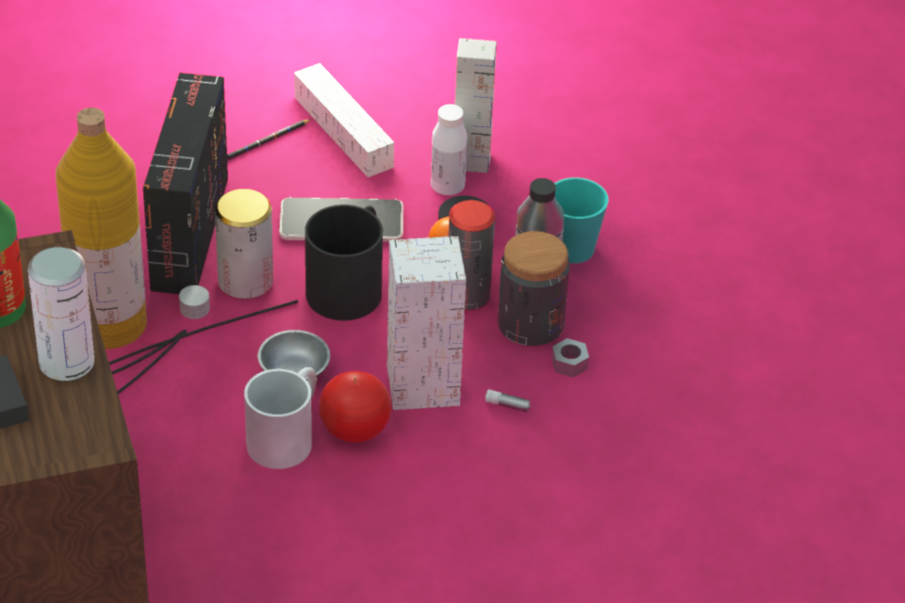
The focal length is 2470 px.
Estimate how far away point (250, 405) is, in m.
2.678
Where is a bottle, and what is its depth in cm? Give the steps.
Location: (449, 152)
Edge pixels: (431, 149), (465, 150)
Span in the image = sqrt((465 - 431)^2 + (150 - 149)^2) = 34 px
True span: about 4.2 cm
Depth = focal length * true span / span in the image = 2470 * 4.2 / 34 = 305.1 cm
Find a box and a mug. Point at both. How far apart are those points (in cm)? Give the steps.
Box: pixel (186, 183), depth: about 281.8 cm
Mug: pixel (279, 416), depth: about 266.8 cm
Offset in the image plane: about 28.5 cm
Depth offset = 281.8 - 266.8 = 15.0 cm
Straight-line distance = sqrt(offset in the image plane^2 + depth offset^2) = sqrt(28.5^2 + 15.0^2) = 32.2 cm
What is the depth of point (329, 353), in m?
2.822
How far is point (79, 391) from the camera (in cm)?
237.0
